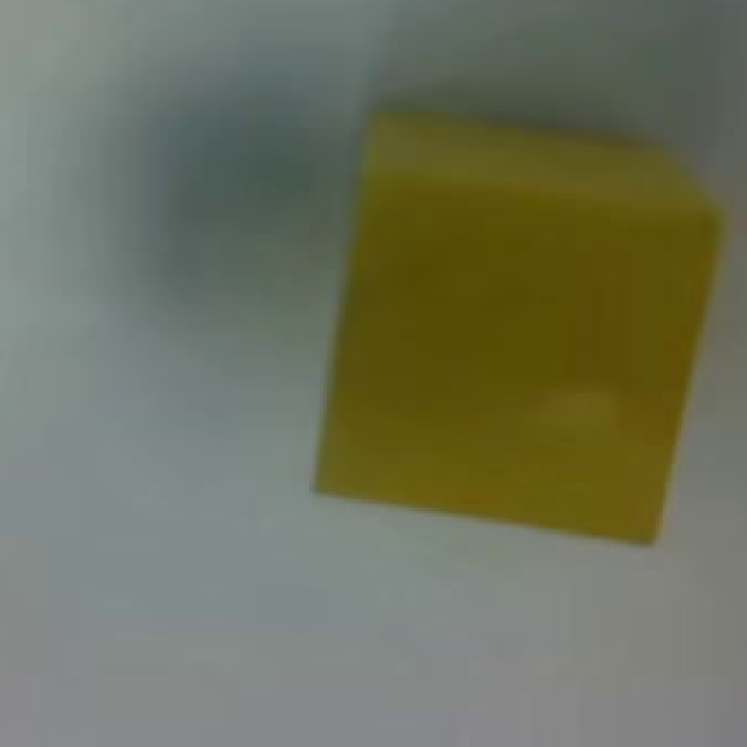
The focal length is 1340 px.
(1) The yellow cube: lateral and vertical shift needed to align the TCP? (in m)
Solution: Right 0.027 m, up 0.008 m
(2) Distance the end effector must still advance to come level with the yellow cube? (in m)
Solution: Roughly 0.026 m
